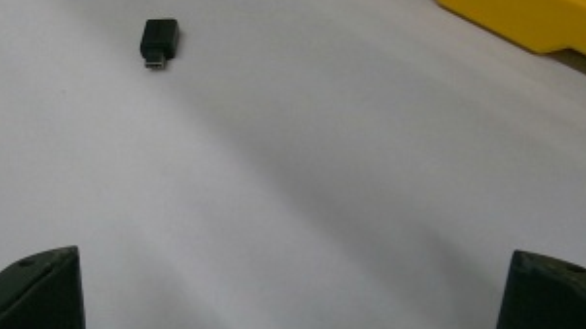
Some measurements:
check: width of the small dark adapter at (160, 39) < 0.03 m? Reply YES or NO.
YES
